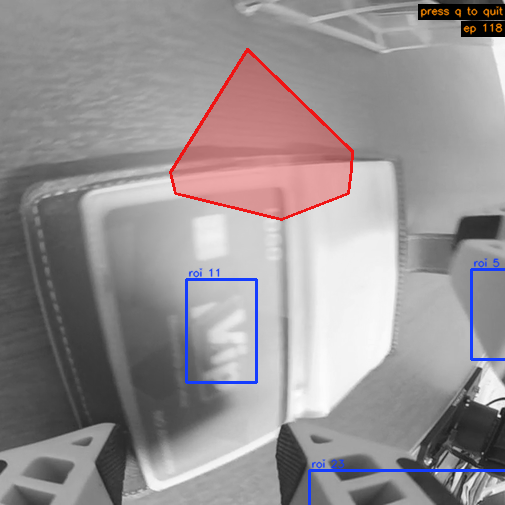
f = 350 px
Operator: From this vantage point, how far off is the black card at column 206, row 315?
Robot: 87 millimetres
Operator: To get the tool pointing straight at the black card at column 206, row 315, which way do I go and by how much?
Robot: 3 millimetres left / 32 millimetres up
